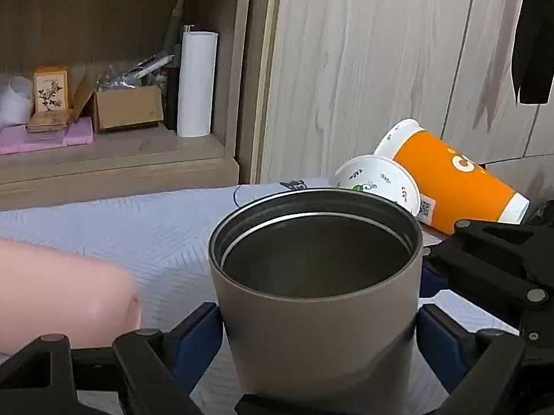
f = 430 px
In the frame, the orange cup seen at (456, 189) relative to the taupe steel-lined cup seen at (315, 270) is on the right.
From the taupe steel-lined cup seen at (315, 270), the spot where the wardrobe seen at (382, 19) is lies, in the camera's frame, 10.5 centimetres right, 31.9 centimetres up and 45.5 centimetres forward.
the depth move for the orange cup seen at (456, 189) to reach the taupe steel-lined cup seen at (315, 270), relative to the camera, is closer
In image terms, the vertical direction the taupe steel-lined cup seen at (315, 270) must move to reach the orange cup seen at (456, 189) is up.
